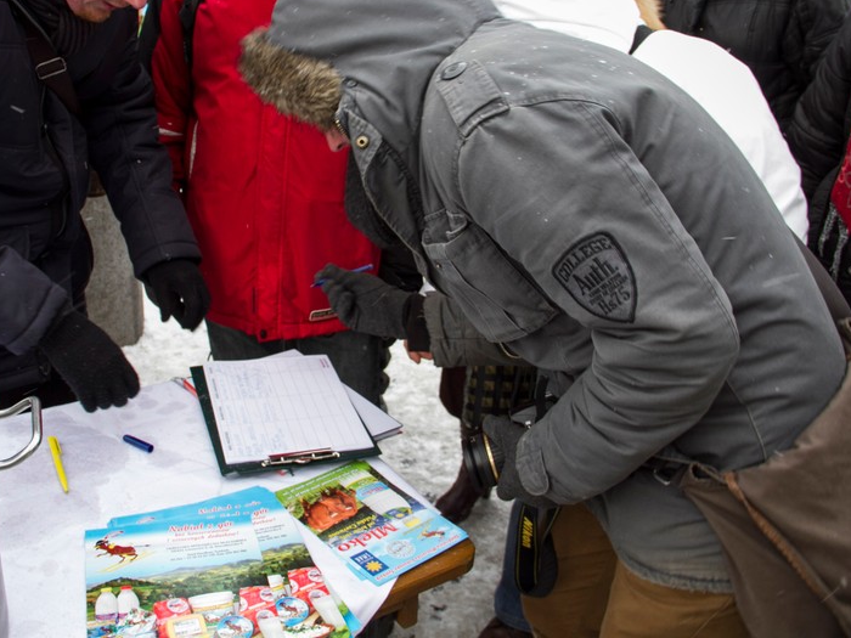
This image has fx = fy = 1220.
Can the hand, opened 18 centimetres, get around the black glove at (367, 301)?
[a] No [b] Yes
-> [b]
Determine whether the magazine with food photo at (370, 521) or the black glove at (367, 301) is closer to the camera.
[a] the magazine with food photo [b] the black glove
-> [a]
need distance the clipboard clip at (300, 457) to the black clipboard at (275, 457)
[a] 3 centimetres [b] 7 centimetres
-> [a]
